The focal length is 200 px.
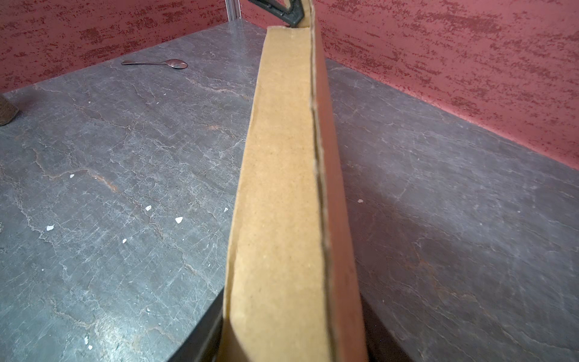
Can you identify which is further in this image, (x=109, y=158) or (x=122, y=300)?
(x=109, y=158)

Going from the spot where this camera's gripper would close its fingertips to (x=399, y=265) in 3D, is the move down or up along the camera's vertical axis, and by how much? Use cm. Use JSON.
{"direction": "down", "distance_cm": 4.5}

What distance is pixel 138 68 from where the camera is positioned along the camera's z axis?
1.609 feet

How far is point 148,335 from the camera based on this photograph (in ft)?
0.64

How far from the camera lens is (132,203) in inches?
10.91

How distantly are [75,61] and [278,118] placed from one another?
71.8cm

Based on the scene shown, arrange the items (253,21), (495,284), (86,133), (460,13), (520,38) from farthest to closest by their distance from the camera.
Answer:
(253,21) → (86,133) → (460,13) → (520,38) → (495,284)

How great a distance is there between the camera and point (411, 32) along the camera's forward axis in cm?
39.2

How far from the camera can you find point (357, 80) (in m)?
0.46

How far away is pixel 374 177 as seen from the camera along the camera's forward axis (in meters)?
0.30

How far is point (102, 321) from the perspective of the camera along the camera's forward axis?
0.20 m

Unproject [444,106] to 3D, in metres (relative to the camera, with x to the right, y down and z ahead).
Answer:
(0.326, -0.132, 0.416)

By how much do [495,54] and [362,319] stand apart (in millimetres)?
464

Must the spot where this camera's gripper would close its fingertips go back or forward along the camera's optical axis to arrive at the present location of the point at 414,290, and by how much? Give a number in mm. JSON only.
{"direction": "forward", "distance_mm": 122}

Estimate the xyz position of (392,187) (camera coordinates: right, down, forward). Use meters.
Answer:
(0.153, 0.016, 0.293)

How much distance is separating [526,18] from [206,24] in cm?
77.5

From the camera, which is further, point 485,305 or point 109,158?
point 109,158

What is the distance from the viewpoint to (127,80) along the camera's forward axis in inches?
18.06

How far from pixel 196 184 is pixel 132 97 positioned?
0.911ft

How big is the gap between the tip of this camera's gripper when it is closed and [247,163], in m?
0.06

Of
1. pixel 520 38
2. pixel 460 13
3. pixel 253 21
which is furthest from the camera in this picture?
pixel 253 21

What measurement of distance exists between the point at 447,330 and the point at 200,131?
16.10 inches

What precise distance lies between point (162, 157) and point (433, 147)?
443mm

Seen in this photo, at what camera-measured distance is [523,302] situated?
0.21 metres

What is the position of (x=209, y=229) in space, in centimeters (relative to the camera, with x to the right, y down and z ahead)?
(-9.6, 6.3, 25.6)

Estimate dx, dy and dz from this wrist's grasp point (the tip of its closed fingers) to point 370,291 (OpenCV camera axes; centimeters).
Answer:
(9.0, 6.5, 12.1)

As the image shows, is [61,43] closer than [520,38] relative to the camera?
No
